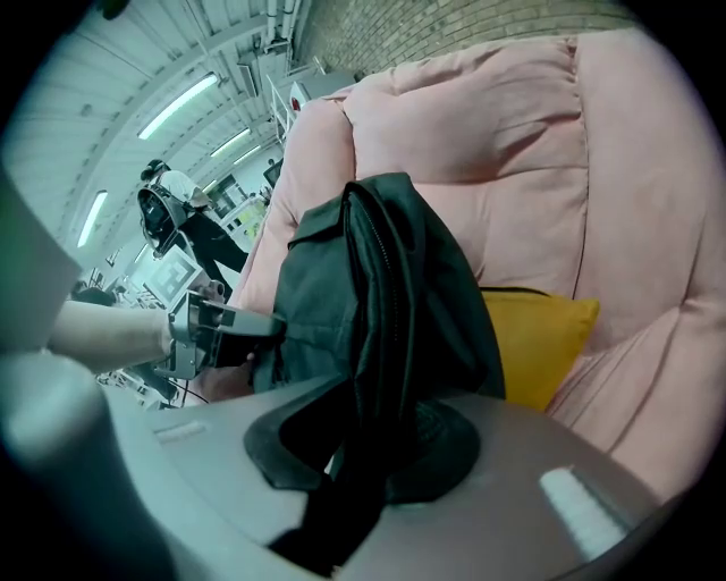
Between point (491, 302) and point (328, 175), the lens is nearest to point (491, 302).
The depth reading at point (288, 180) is 0.284 m.
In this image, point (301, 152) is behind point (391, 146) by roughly 0.060 m.
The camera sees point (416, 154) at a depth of 0.197 m.
